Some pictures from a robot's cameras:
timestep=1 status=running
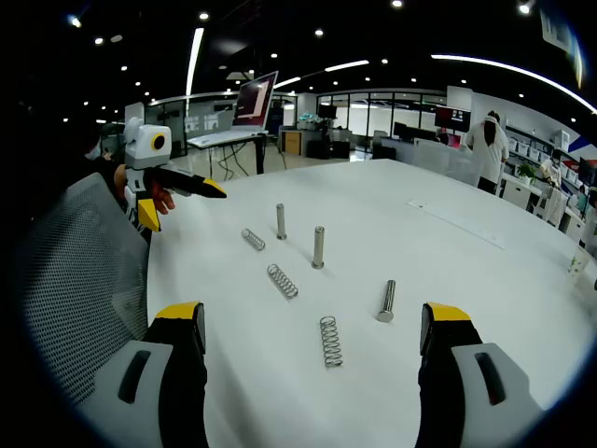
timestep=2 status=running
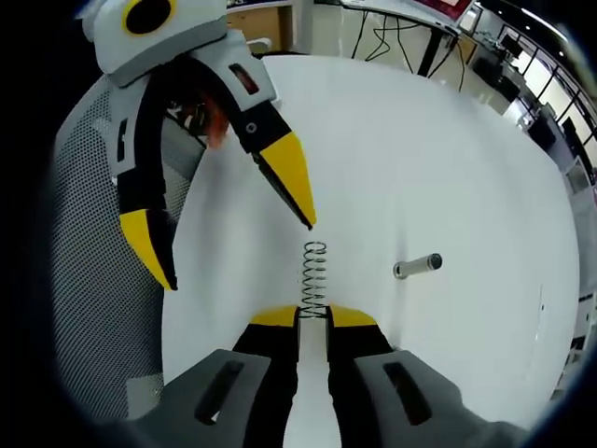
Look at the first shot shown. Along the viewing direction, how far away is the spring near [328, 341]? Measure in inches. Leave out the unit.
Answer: 6.4
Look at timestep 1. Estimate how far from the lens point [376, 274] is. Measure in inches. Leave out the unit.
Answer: 9.6
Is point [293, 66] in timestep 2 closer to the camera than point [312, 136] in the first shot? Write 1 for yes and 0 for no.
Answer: 1
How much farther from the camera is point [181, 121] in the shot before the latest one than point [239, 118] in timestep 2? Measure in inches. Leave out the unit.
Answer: 161.0
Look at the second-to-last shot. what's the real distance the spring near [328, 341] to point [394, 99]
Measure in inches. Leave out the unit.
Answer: 212.2
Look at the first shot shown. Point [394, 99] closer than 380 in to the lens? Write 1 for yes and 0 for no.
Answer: 1
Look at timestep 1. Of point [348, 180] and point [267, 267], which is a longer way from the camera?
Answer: point [348, 180]
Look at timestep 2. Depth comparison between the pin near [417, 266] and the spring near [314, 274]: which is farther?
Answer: spring
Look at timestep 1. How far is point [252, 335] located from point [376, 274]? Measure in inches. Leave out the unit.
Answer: 6.7
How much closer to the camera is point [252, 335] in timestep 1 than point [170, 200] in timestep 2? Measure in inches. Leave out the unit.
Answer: 1.1
